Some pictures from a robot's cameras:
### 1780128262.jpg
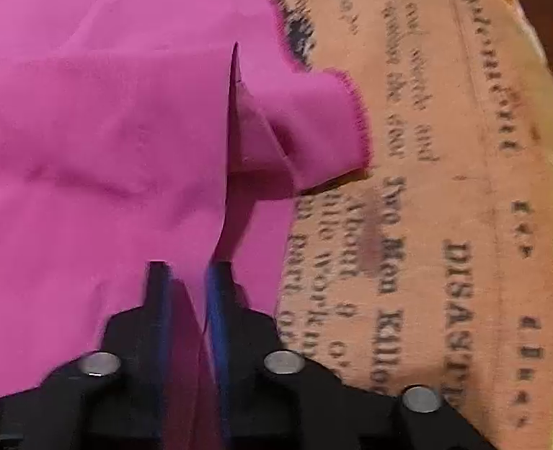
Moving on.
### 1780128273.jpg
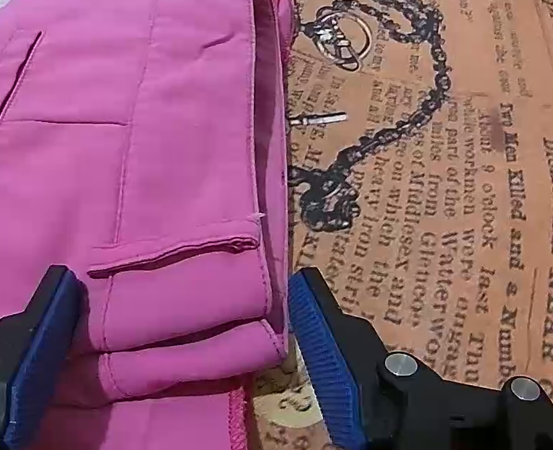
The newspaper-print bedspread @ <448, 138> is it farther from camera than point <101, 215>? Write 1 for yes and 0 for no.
1
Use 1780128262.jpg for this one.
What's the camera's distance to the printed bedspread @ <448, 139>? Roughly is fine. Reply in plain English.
Around 16cm.
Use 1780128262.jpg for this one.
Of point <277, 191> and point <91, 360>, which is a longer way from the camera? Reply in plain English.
I'd go with point <277, 191>.
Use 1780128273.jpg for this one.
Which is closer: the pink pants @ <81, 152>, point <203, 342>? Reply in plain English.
Closer: point <203, 342>
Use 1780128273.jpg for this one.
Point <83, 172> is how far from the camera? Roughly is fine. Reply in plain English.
Its depth is about 13cm.
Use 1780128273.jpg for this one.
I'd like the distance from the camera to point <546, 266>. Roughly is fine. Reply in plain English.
Close to 16cm.
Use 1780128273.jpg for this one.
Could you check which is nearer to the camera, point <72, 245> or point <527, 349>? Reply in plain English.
Going with point <72, 245>.
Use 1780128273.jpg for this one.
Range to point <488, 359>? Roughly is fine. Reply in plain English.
It's 14cm away.
